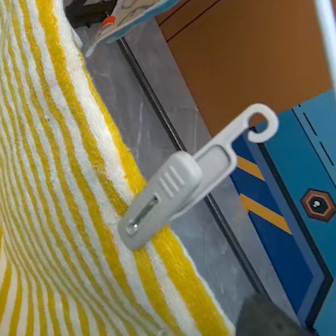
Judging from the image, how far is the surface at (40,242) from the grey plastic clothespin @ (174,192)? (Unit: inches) roughly 4.4 in
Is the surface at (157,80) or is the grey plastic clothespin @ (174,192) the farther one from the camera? Probably the surface at (157,80).
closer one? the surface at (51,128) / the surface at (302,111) That's the surface at (51,128).
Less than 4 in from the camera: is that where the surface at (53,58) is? no
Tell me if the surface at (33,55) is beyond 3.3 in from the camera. yes
